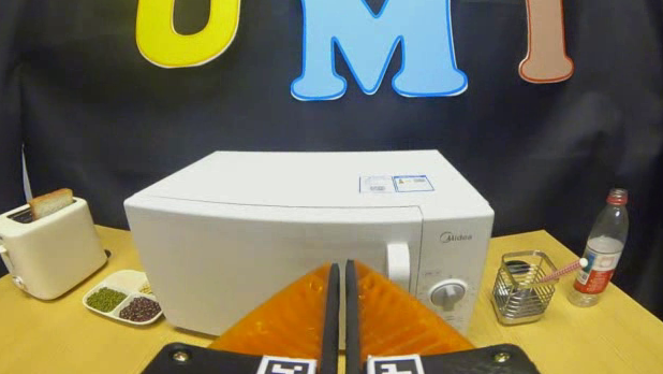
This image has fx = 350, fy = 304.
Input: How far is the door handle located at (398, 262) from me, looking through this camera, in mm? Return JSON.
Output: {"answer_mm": 318}
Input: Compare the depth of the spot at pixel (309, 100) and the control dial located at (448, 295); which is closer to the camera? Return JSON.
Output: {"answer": "control dial located at (448, 295)"}
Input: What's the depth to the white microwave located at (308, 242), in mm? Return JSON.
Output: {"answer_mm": 334}
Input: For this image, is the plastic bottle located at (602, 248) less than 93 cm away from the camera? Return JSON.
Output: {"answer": true}
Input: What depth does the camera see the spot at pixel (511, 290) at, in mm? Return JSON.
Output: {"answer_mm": 419}
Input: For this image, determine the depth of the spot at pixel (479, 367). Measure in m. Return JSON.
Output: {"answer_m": 0.071}
